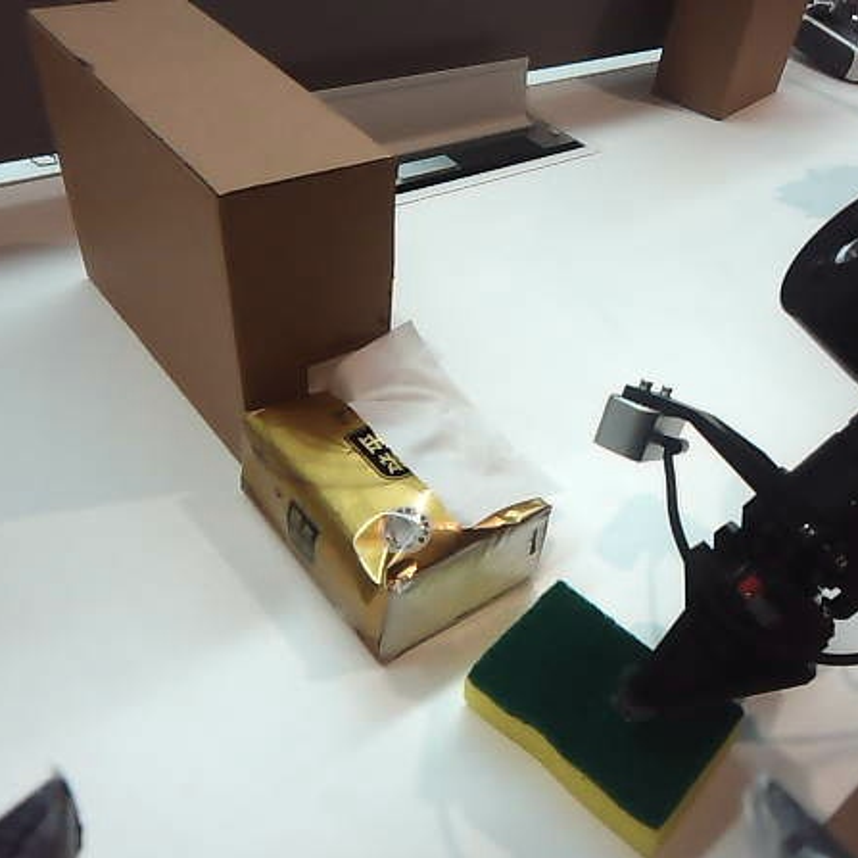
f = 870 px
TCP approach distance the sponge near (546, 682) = 22.5 centimeters.
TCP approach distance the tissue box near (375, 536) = 26.3 centimeters.
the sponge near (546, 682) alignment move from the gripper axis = Right by 2.9 centimeters and down by 19.1 centimeters.
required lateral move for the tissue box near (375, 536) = Left.
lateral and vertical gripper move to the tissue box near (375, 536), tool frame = Left by 4.8 centimeters and down by 14.0 centimeters.
